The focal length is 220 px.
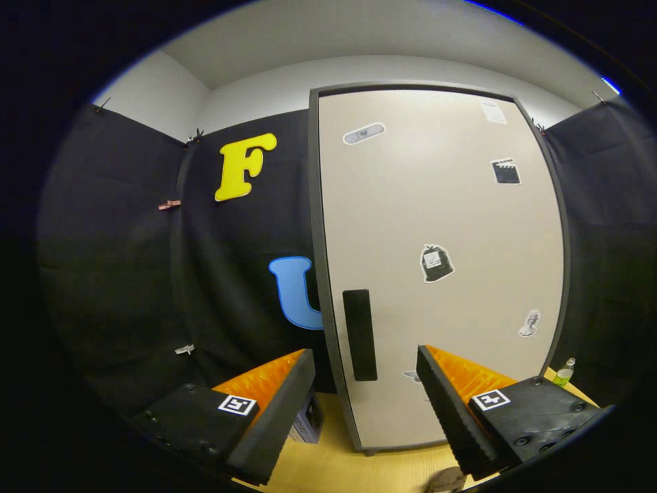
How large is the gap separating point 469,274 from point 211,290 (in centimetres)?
86.0

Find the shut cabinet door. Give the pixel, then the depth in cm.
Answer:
(440, 268), 23.9 cm

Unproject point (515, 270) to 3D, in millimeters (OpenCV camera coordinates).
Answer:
(238, 33, 214)

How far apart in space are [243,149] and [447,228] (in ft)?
2.844

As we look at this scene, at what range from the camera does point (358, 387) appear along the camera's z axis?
0.833ft

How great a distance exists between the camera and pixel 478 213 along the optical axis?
0.229 metres

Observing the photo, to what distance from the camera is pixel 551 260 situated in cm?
19.6

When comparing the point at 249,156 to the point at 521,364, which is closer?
the point at 521,364

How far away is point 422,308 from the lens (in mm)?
242

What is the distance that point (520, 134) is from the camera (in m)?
0.209

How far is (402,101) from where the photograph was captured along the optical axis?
0.257m

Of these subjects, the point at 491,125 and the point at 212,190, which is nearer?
the point at 491,125

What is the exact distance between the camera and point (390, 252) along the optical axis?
0.253 m

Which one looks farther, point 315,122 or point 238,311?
point 238,311

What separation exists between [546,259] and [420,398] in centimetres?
29.7

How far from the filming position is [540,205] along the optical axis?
203 mm

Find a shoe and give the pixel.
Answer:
[446, 481]

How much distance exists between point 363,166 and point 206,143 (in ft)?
3.129

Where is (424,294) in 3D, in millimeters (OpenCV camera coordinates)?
(112, 65, 242)
